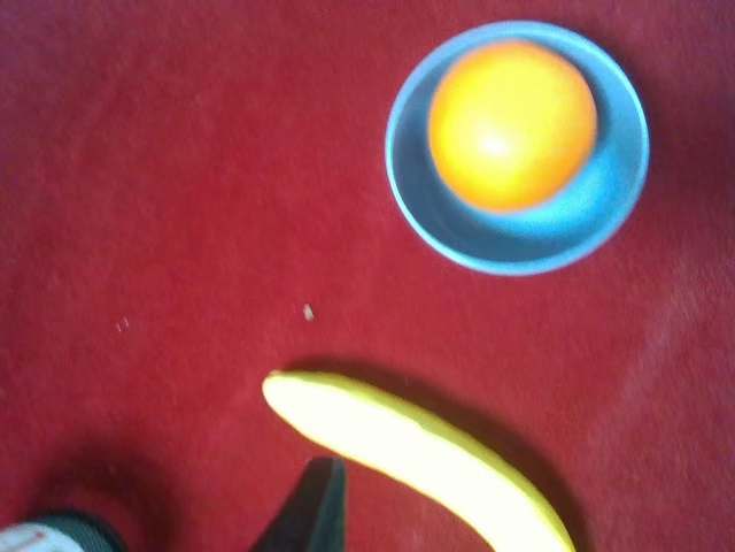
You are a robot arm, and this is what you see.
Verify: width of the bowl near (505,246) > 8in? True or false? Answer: False
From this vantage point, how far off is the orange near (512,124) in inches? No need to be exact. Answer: 13in
